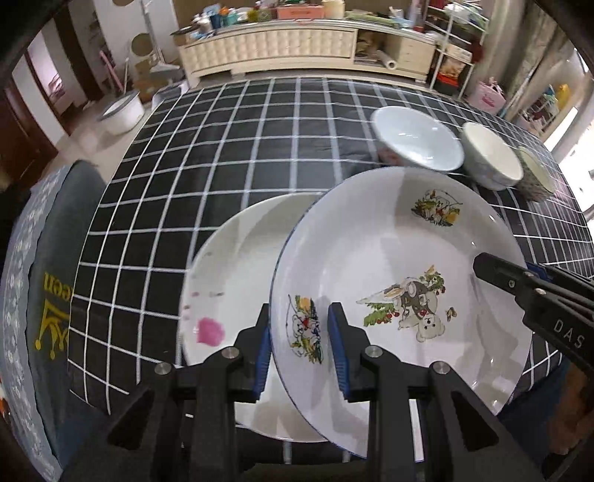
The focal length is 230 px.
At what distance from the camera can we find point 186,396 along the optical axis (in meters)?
0.062

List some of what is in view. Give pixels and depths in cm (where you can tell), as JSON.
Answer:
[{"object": "floor", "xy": [92, 139]}, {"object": "grey-blue padded seat", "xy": [48, 260]}, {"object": "white sideboard", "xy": [297, 41]}, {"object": "white grid", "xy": [223, 148], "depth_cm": 26.6}]

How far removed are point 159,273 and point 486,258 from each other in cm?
27.9

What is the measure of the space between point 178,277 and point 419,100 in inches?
19.41

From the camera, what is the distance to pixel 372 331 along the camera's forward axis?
11.8 cm

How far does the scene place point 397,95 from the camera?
0.332 m

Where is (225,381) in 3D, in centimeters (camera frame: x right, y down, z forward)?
(-2.4, 4.3, 6.2)

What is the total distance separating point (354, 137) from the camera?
27.1cm

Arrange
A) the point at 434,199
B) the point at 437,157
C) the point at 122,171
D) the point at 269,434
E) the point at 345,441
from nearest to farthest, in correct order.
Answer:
the point at 345,441 → the point at 269,434 → the point at 434,199 → the point at 437,157 → the point at 122,171

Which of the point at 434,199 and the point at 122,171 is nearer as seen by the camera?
the point at 434,199

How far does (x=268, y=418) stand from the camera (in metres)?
0.109

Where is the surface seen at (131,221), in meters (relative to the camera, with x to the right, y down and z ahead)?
(-0.210, -0.034, 0.225)

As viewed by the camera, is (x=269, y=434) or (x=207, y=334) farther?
(x=207, y=334)

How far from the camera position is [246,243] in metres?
0.175

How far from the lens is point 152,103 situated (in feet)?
3.487

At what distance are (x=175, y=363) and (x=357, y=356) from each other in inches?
6.72

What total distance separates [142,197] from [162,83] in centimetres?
157.0

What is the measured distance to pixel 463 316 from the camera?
12.0 cm
